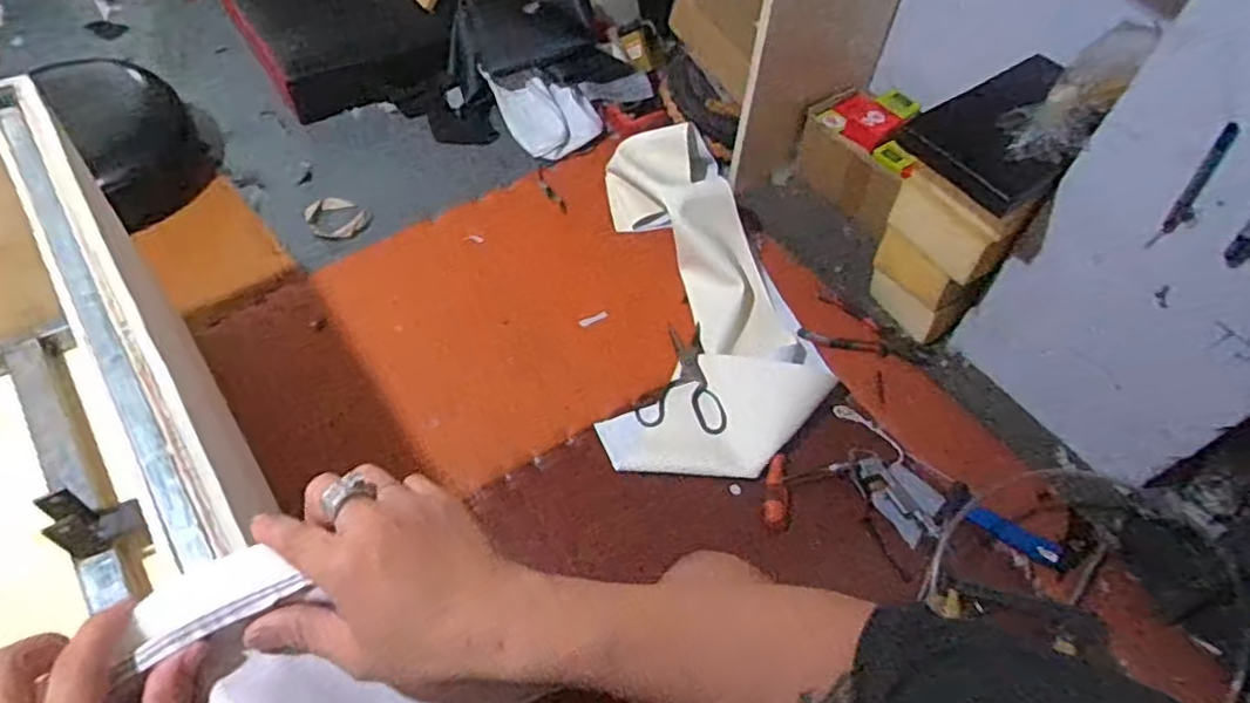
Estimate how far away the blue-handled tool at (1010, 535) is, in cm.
96.4
